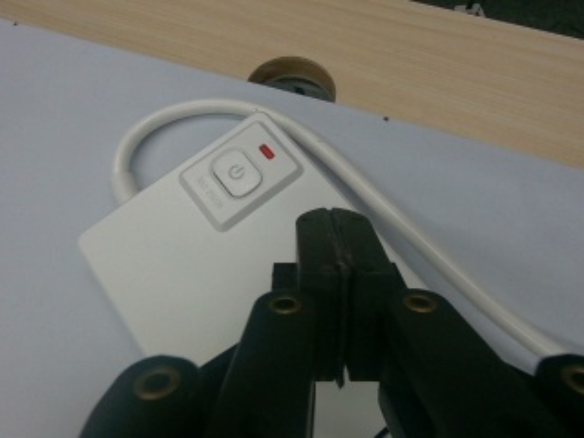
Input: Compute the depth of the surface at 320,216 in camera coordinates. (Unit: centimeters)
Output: 10.4 centimeters.
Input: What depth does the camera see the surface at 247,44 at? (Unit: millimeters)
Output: 225 millimeters.
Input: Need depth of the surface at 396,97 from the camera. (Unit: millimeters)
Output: 211 millimeters.
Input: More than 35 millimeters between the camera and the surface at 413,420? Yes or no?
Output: Yes.
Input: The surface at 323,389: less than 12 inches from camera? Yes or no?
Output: Yes.
